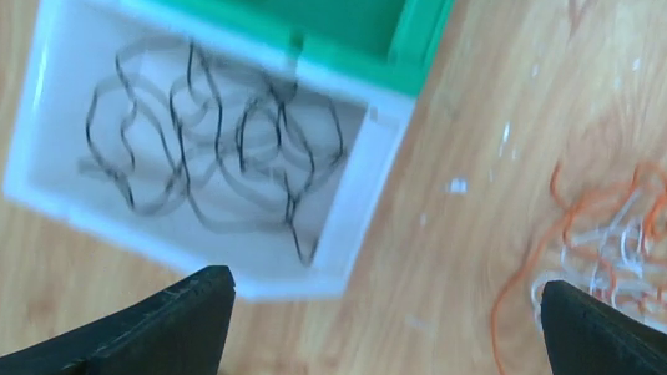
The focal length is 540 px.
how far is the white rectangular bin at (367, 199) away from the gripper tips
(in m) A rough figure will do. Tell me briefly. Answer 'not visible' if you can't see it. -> Estimated at 0.15m.
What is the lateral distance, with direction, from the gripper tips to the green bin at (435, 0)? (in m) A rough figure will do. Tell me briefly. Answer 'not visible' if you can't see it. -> Just about 0.02m right.
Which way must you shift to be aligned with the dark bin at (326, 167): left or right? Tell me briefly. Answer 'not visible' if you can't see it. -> not visible
